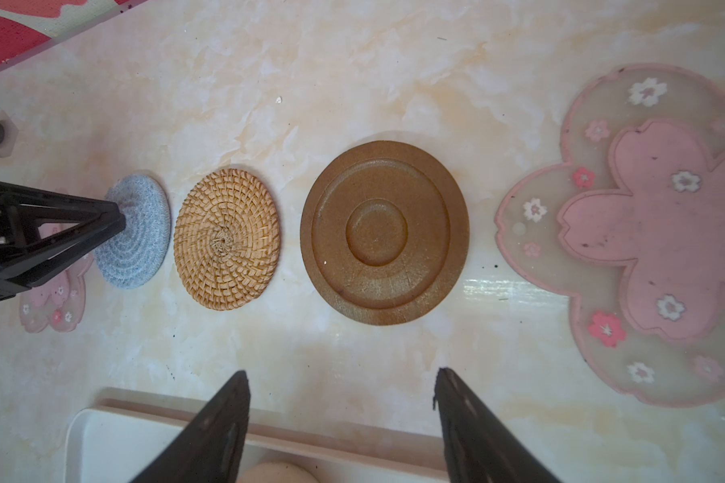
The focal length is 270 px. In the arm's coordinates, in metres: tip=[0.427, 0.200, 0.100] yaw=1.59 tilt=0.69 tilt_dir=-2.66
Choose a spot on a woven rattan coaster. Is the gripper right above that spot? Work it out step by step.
Woven rattan coaster: at (226, 230)
Where the gripper would land: (386, 339)
Offset right in the picture ≈ -0.128 m
Offset up in the picture ≈ 0.070 m
Picture right, in the arm's axes = (cos(yaw), sin(yaw)) = (cos(1.59), sin(1.59)) = (-0.019, 1.000)
Picture up, in the arm's axes = (-sin(yaw), cos(yaw)) = (-1.000, -0.019)
Move = offset right × picture right + offset up × picture up = -0.128 × (-0.019, 1.000) + 0.070 × (-1.000, -0.019) = (-0.068, -0.129) m
Goal = tip + move = (0.427, 0.200) + (-0.068, -0.129) = (0.359, 0.071) m
Distance to move = √((-0.068)² + (-0.129)²) = 0.146 m
Lined up (within 0.02 m)? 0.146 ≥ 0.02, so no
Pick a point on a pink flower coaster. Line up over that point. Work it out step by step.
Pink flower coaster: at (610, 223)
Where the gripper would land: (386, 339)
Offset right in the picture ≈ 0.118 m
Offset up in the picture ≈ 0.063 m
Picture right, in the arm's axes = (cos(yaw), sin(yaw)) = (cos(1.59), sin(1.59)) = (-0.019, 1.000)
Picture up, in the arm's axes = (-sin(yaw), cos(yaw)) = (-1.000, -0.019)
Move = offset right × picture right + offset up × picture up = 0.118 × (-0.019, 1.000) + 0.063 × (-1.000, -0.019) = (-0.065, 0.117) m
Goal = tip + move = (0.427, 0.200) + (-0.065, 0.117) = (0.362, 0.317) m
Distance to move = √((-0.065)² + 0.117²) = 0.134 m
Already lined up (within 0.02 m)? 0.134 ≥ 0.02, so no
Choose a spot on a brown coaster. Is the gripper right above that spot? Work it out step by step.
Brown coaster: at (385, 225)
Where the gripper would land: (386, 339)
Offset right in the picture ≈ 0.002 m
Offset up in the picture ≈ 0.067 m
Picture right, in the arm's axes = (cos(yaw), sin(yaw)) = (cos(1.59), sin(1.59)) = (-0.019, 1.000)
Picture up, in the arm's axes = (-sin(yaw), cos(yaw)) = (-1.000, -0.019)
Move = offset right × picture right + offset up × picture up = 0.002 × (-0.019, 1.000) + 0.067 × (-1.000, -0.019) = (-0.067, 0.001) m
Goal = tip + move = (0.427, 0.200) + (-0.067, 0.001) = (0.360, 0.201) m
Distance to move = √((-0.067)² + 0.001²) = 0.067 m
Lined up (within 0.02 m)? 0.067 ≥ 0.02, so no
